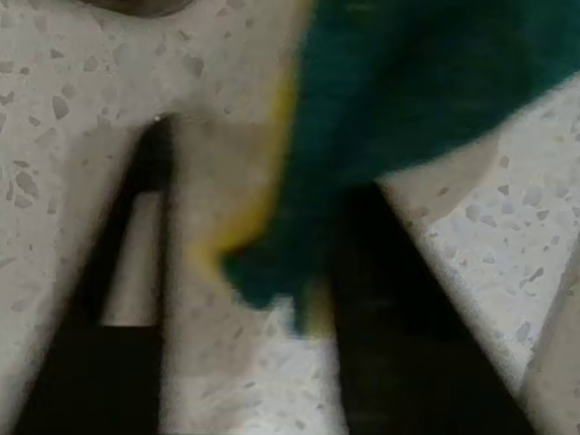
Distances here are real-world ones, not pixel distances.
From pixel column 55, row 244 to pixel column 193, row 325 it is 3.6 centimetres.
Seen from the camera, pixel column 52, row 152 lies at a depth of 12.4 centimetres.
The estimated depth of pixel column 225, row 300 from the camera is 14.3 centimetres.
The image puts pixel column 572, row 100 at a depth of 15.6 centimetres.
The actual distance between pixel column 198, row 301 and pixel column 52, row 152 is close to 4.6 centimetres.
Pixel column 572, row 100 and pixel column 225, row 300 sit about 9.2 centimetres from each other.
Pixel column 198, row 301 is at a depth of 14.2 centimetres.
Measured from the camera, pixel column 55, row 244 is 12.9 centimetres away.
